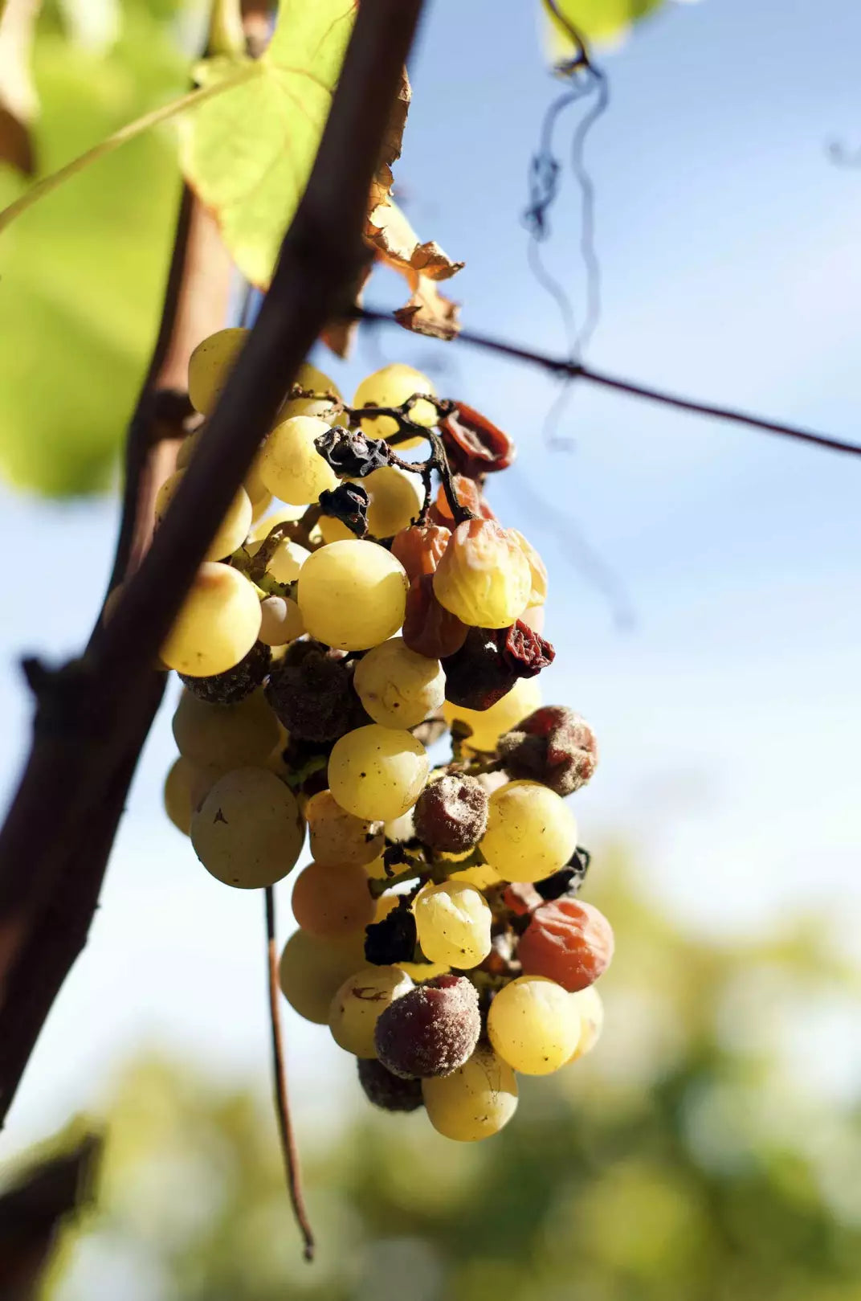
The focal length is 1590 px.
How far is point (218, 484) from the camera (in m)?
0.137
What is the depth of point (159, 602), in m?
0.135
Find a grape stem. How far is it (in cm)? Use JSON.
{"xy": [283, 1084], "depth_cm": 23.3}
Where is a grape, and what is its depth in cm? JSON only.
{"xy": [249, 829], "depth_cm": 20.7}
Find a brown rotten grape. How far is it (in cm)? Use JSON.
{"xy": [430, 1028], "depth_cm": 20.1}
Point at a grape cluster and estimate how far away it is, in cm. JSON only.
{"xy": [354, 739], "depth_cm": 20.6}
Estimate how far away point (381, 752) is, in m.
0.205
